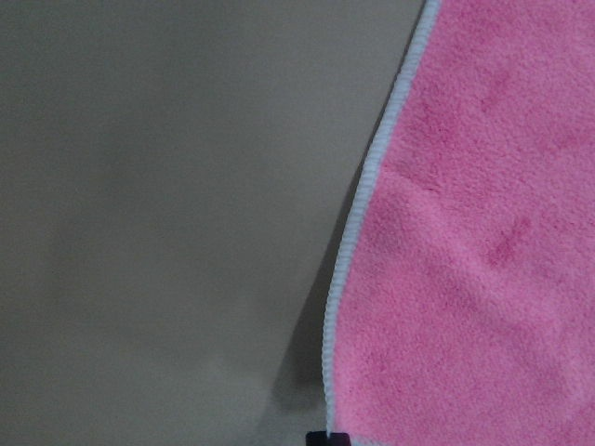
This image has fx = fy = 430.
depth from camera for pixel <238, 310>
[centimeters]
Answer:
18
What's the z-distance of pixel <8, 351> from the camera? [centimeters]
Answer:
17
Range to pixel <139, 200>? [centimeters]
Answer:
17
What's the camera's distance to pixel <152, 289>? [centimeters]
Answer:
17
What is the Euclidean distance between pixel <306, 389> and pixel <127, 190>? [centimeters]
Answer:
11
